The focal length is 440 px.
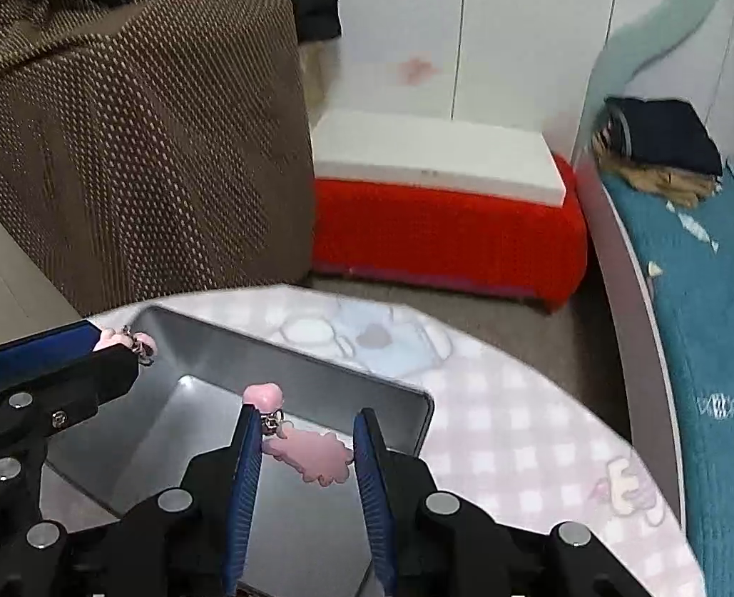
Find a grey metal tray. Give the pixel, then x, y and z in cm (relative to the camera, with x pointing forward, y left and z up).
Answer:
[191, 409], at (22.7, 9.7, -6.2)

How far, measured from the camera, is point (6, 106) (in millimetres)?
455

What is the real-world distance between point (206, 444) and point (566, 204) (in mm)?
991

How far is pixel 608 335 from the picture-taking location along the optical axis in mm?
1125

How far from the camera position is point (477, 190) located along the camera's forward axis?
0.974m

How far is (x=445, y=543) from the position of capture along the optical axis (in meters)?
0.070

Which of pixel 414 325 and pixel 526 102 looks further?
pixel 526 102

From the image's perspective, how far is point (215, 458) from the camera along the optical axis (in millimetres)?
89

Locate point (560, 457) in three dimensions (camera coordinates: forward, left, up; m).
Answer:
(0.214, -0.108, -0.084)

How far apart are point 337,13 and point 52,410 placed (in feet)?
3.568

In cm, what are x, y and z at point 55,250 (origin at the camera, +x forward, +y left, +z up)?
(70.9, 60.9, 10.1)

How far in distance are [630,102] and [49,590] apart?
4.042 feet

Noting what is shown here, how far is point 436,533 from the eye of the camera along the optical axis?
7.2cm

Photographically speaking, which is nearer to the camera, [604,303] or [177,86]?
[177,86]

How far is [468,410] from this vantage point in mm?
235

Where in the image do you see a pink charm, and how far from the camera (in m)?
(316, 456), 0.119 m

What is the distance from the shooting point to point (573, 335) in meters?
1.131

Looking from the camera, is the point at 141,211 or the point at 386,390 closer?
the point at 386,390

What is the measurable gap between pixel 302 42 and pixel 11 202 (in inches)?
27.75
